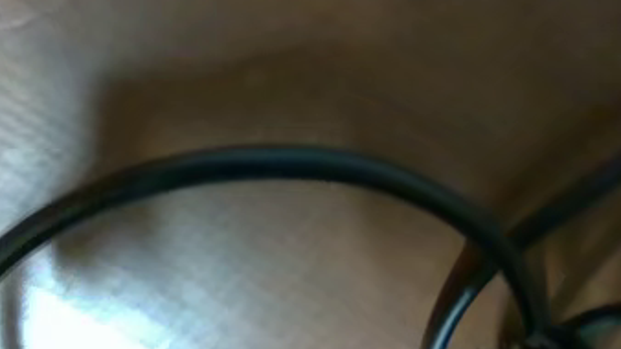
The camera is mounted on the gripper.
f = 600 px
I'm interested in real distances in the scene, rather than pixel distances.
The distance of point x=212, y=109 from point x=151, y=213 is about 0.02 m.
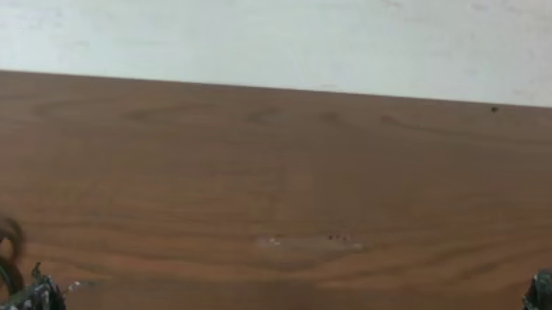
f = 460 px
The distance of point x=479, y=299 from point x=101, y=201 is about 0.30 m.
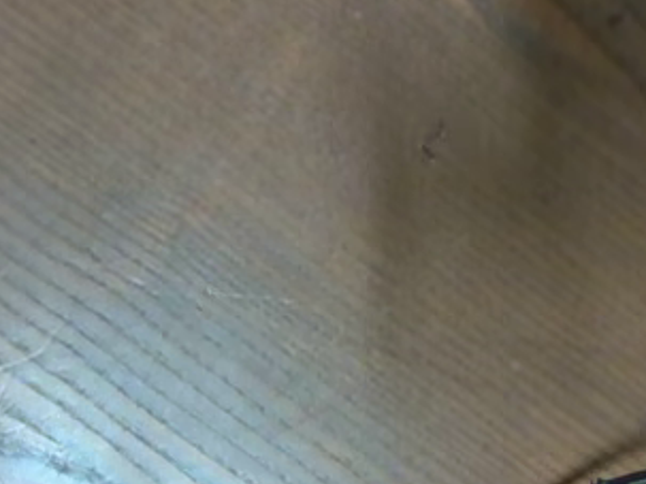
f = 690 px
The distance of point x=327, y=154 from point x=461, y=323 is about 0.07 m.
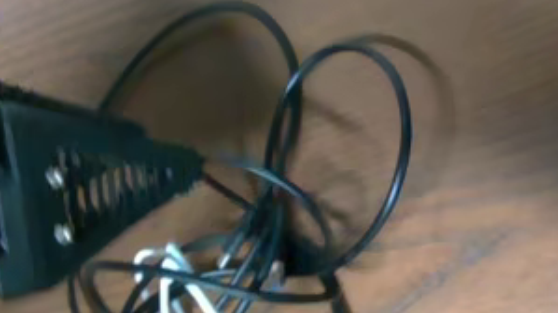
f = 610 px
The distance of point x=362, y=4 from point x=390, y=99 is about 0.06 m.
